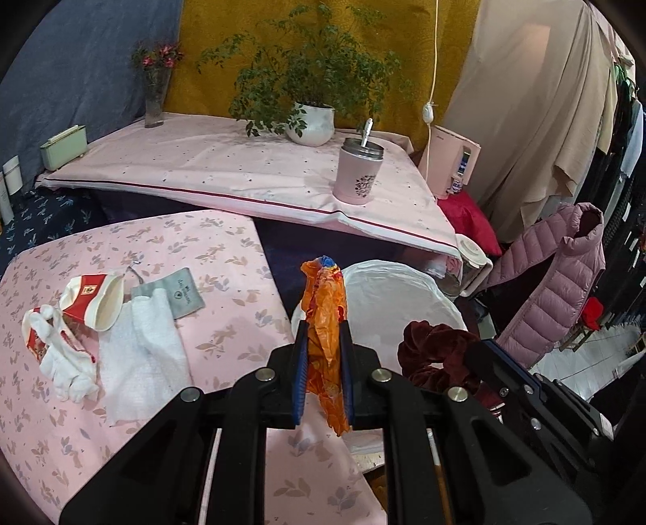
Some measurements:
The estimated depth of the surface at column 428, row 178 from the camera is 0.759m.
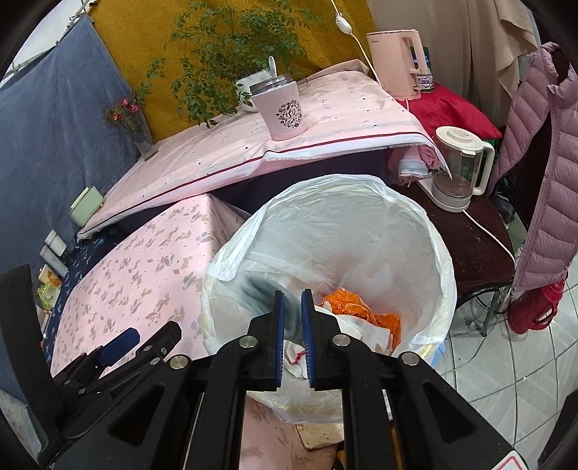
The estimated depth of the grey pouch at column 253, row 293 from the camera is 0.270m.
